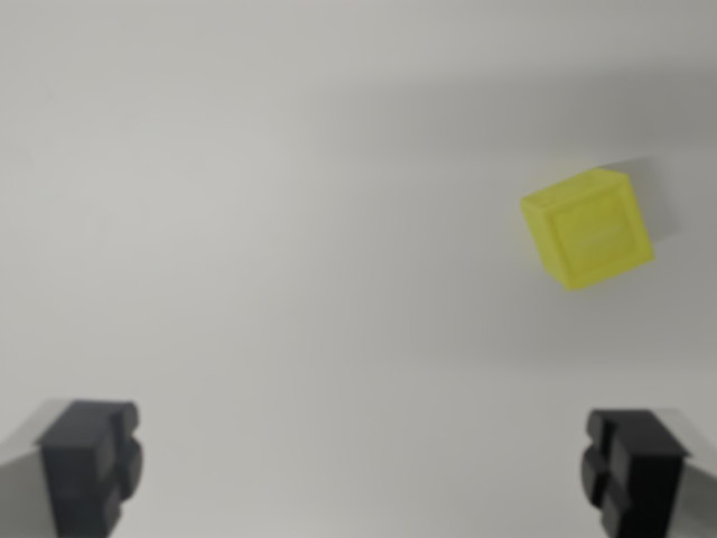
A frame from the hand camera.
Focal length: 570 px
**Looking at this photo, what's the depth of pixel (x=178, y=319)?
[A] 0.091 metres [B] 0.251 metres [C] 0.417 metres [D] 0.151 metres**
[C]

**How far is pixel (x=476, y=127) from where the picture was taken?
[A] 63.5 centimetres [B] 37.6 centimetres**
[B]

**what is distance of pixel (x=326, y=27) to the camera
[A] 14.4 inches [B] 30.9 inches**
[A]

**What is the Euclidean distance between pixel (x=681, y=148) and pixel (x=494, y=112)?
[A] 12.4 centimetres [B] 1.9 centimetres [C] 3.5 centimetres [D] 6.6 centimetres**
[A]

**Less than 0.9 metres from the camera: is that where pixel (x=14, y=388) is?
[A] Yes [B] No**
[A]

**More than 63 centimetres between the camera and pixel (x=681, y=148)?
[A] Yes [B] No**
[B]

